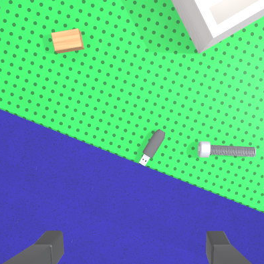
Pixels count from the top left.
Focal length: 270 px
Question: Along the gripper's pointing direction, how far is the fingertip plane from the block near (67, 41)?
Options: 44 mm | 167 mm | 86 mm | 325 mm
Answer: 167 mm

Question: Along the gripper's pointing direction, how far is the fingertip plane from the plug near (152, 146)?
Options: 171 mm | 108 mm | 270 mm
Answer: 171 mm

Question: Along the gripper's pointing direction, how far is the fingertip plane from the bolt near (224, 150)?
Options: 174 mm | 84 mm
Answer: 174 mm

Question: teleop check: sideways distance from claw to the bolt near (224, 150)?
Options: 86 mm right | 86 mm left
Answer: 86 mm right

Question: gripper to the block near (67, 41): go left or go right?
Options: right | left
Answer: left

